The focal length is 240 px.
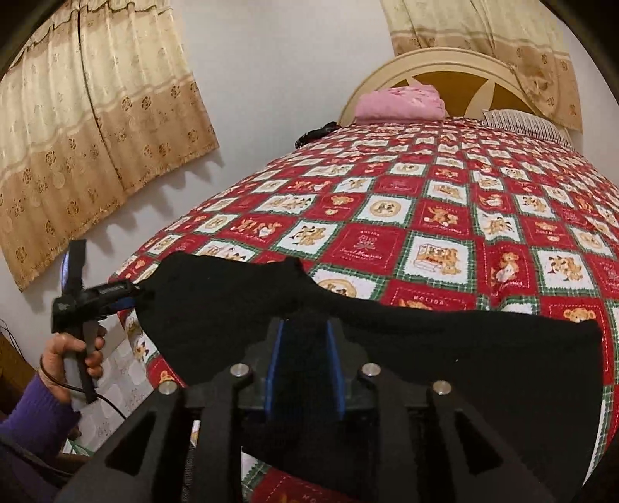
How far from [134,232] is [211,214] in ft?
3.155

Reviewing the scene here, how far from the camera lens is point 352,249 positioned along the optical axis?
291 millimetres

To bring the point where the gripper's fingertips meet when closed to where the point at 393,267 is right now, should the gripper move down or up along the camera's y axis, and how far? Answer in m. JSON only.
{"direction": "up", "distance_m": 0.032}

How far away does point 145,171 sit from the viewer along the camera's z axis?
3.298 ft

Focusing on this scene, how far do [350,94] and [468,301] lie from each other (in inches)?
75.50

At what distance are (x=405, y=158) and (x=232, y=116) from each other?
1.472 metres

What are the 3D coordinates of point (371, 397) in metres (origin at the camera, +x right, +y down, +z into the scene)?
(0.022, 0.043, 0.065)

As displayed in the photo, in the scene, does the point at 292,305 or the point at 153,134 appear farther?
the point at 153,134

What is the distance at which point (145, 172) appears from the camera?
1007mm

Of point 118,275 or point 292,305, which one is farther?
point 118,275

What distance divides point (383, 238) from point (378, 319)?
14.7 cm

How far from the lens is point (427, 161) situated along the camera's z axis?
18.94 inches

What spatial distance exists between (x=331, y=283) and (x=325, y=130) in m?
1.733

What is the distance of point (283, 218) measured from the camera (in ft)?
1.370

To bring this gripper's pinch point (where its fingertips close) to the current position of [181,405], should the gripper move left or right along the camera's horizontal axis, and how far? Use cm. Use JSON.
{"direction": "left", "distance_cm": 4.1}

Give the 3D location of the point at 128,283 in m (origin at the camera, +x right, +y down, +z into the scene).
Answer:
(-0.223, 0.025, 0.243)

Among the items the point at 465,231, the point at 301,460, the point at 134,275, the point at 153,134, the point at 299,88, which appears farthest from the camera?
the point at 299,88

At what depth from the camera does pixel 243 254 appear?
1.160ft

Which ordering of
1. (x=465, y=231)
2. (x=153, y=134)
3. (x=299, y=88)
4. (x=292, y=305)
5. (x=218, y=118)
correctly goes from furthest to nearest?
(x=299, y=88) → (x=218, y=118) → (x=153, y=134) → (x=465, y=231) → (x=292, y=305)

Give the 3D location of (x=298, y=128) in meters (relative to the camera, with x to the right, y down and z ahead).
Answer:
(-0.047, -1.260, 1.946)

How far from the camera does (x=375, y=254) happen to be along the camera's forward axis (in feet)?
0.895

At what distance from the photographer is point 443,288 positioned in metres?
0.203

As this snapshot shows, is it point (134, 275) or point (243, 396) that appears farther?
point (134, 275)

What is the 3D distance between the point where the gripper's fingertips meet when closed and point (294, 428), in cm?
7.0

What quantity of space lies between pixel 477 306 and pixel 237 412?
213 millimetres

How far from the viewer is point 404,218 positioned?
0.316m

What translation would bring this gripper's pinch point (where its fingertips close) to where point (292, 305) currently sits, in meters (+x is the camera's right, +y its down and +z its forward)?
(-0.011, 0.001, 0.089)
